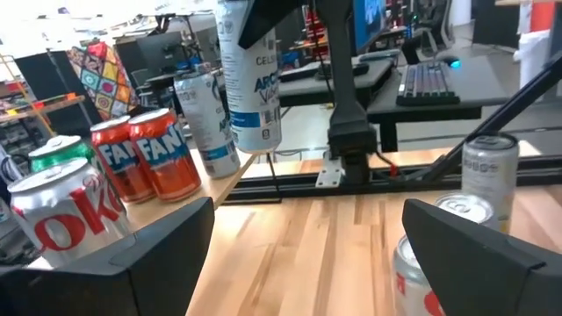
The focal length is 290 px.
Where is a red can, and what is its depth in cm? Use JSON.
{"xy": [154, 132], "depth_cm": 36.1}
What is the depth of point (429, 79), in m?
0.89
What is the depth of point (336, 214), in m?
0.54
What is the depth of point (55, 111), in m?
3.55
